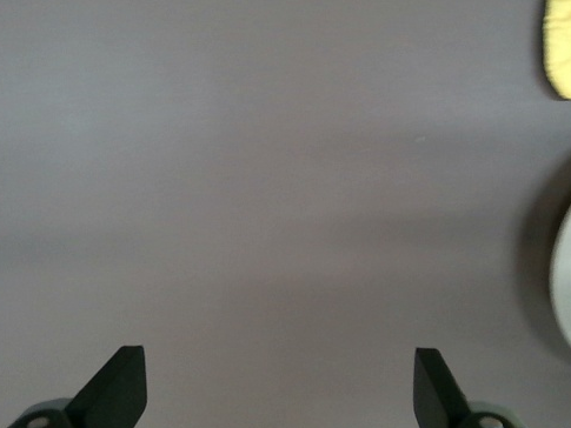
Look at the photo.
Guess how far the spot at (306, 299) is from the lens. 50.0 cm
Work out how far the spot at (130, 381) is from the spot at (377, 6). 41.8 cm
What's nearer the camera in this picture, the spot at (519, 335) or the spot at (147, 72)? the spot at (147, 72)
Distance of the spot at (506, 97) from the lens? 46.2 cm
